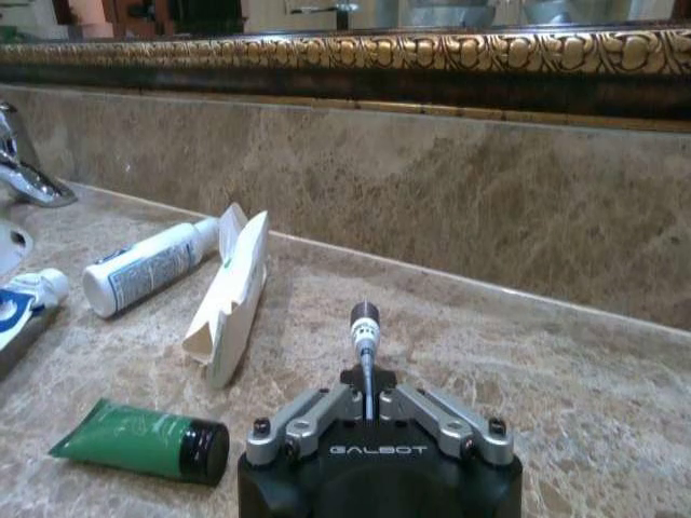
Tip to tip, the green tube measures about 10 cm.
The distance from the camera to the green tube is 19 cm.
